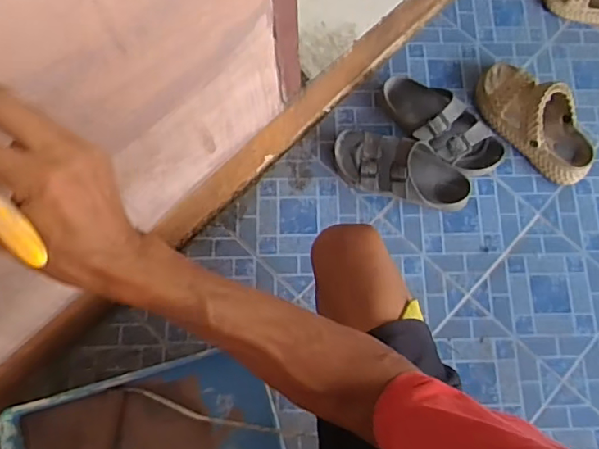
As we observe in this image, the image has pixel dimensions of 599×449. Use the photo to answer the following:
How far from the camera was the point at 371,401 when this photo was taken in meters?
0.393

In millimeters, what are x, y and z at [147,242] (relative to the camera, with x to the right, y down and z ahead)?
(-102, 12, 373)

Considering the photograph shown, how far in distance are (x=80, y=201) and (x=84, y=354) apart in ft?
2.029

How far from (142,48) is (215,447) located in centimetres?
56.2

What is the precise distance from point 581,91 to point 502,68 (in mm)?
170

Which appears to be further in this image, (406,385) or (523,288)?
(523,288)

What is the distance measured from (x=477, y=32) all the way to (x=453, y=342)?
0.609 metres

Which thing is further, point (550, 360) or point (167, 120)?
point (550, 360)

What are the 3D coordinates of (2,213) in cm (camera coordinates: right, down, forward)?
(-15.6, -0.6, 29.6)

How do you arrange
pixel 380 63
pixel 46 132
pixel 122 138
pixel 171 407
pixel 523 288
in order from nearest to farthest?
pixel 46 132
pixel 122 138
pixel 171 407
pixel 523 288
pixel 380 63

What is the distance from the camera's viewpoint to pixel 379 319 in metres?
0.643

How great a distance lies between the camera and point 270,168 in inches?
38.13

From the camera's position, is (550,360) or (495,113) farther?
(495,113)

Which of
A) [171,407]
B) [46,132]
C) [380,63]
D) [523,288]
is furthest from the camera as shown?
[380,63]

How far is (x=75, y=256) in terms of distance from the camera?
0.335 metres

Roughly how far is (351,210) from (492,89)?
34.2 cm

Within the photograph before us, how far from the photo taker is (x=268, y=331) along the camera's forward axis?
385 mm

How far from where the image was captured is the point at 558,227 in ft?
3.069

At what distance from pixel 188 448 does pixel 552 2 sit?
3.467 ft

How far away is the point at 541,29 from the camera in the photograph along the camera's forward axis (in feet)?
3.565

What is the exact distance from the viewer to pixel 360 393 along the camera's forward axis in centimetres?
39.2

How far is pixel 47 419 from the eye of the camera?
2.701ft

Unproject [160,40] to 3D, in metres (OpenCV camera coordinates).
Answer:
(-0.138, -0.183, 0.551)
